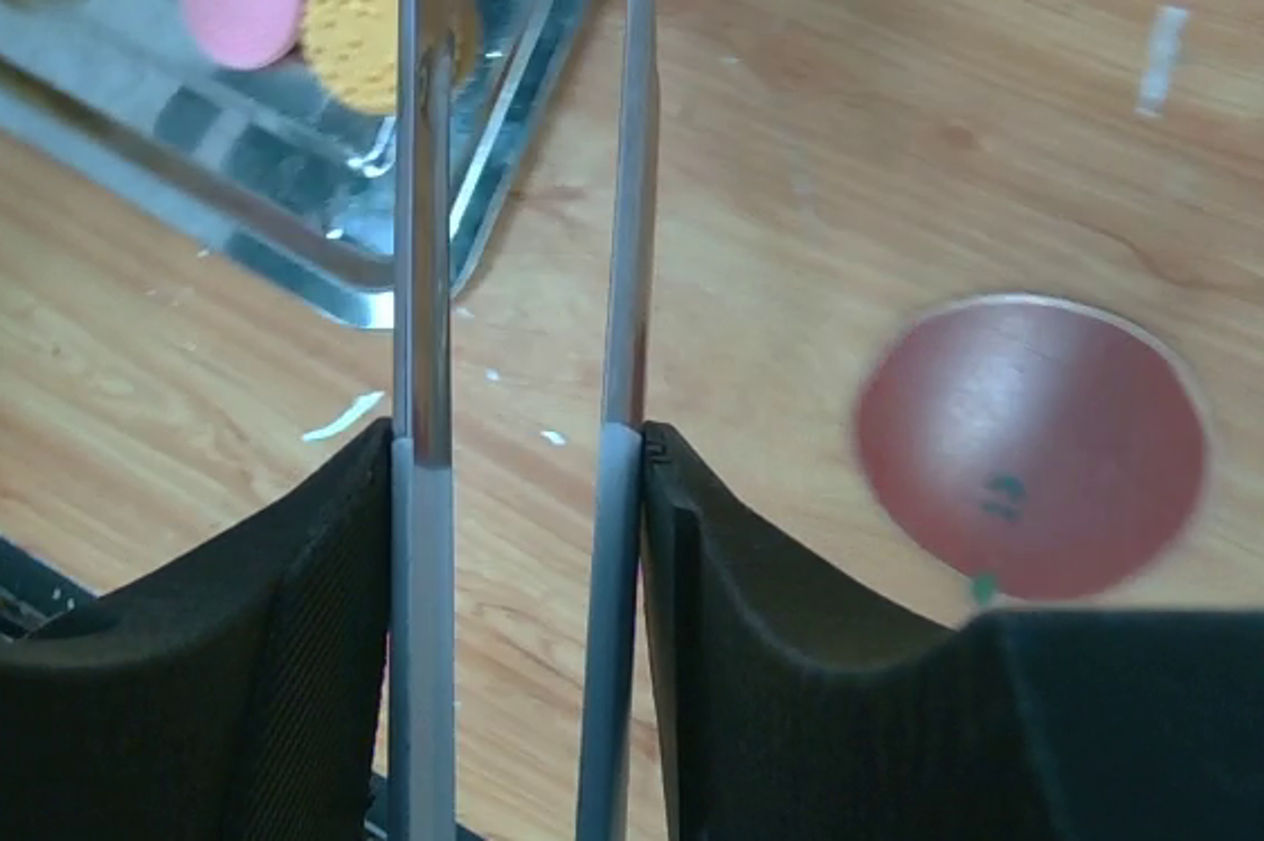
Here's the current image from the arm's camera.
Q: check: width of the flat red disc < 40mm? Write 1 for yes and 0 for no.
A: 0
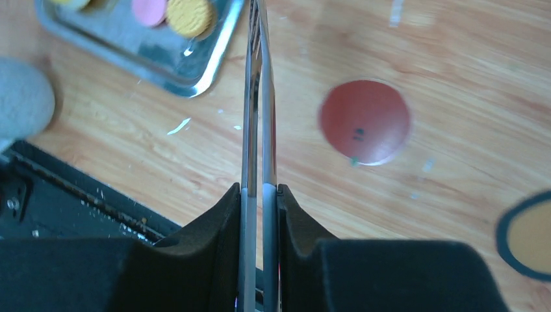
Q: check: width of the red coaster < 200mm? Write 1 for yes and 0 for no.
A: 1
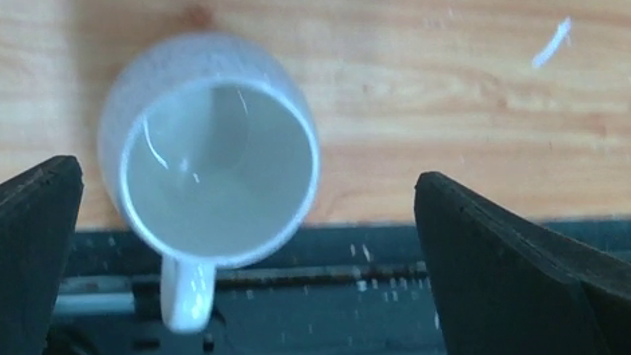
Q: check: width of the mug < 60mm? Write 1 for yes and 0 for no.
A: 0
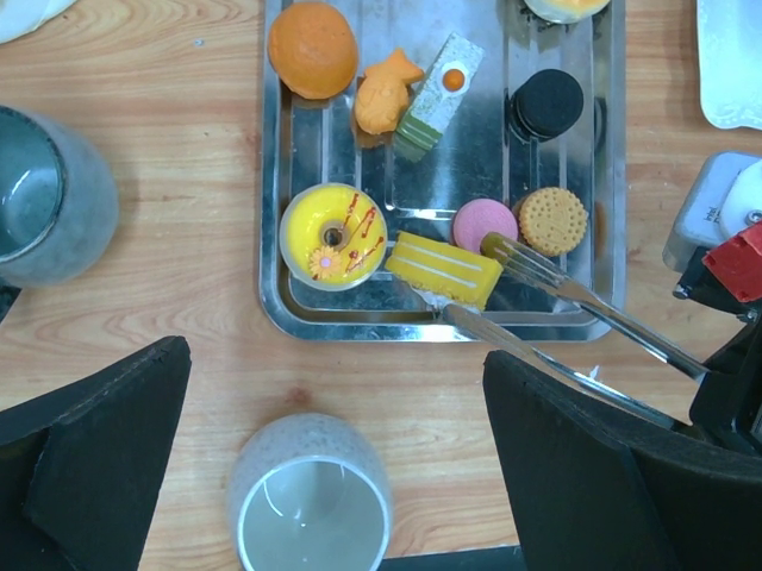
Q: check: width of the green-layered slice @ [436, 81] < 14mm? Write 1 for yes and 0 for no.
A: 0
